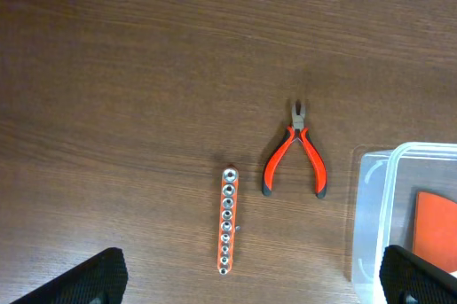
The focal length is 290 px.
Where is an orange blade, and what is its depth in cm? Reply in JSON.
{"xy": [443, 218], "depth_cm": 32.9}
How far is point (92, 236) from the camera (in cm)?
33.5
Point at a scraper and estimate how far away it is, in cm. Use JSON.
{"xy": [453, 240], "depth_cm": 32.6}
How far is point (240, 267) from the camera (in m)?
0.339
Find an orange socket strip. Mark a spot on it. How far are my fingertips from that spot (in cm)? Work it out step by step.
Where the fingertips would meet: at (252, 261), depth ≈ 9.5 cm
Orange socket strip: at (230, 177), depth ≈ 31.6 cm
Forward = object depth - fingertip depth = 31.6 - 9.5 = 22.1 cm
Right of the fingertips ≈ -2.7 cm
Down from the fingertips ≈ -1.4 cm
Straight-line distance = sqrt(forward^2 + right^2 + down^2) = sqrt(22.1^2 + (-2.7)^2 + (-1.4)^2) = 22.3 cm
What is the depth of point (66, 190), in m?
0.333
